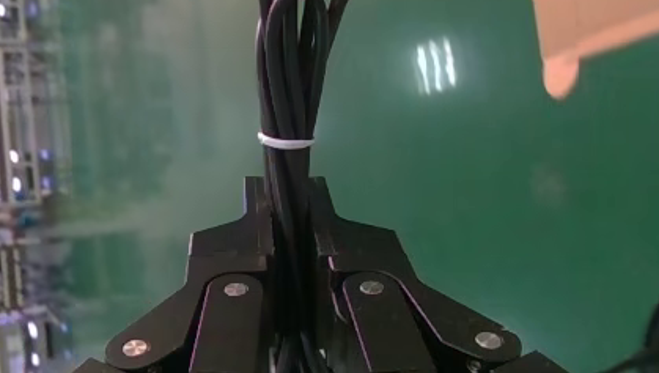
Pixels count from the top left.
closer to camera (pixel x=14, y=211 vs pixel x=647, y=121)	Pixel x=647, y=121
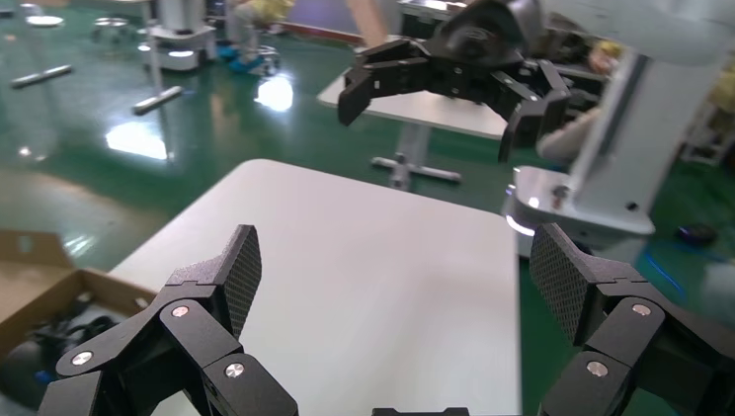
closer to camera (pixel x=626, y=155 vs pixel x=34, y=152)	Pixel x=626, y=155
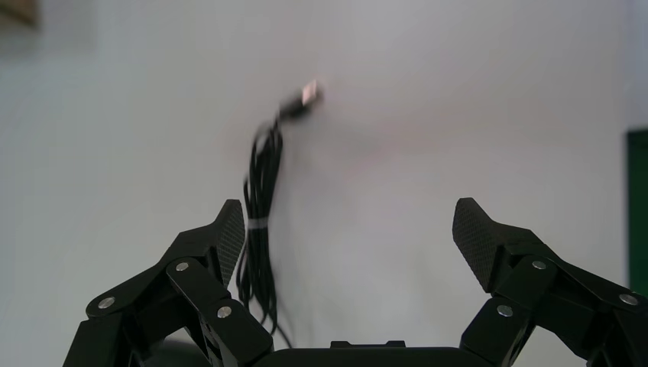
closer to camera (pixel x=478, y=344 vs pixel x=17, y=200)	Pixel x=478, y=344
